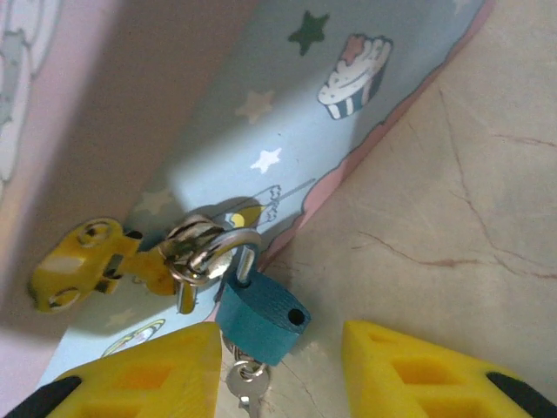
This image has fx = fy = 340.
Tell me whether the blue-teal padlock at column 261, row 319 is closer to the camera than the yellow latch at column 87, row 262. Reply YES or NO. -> NO
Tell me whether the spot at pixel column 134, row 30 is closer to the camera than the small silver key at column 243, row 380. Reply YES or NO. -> YES
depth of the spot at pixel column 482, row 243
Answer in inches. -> That's 3 inches.
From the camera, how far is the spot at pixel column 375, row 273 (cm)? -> Roughly 9 centimeters from the viewpoint.
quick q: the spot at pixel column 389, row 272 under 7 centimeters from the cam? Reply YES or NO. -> NO
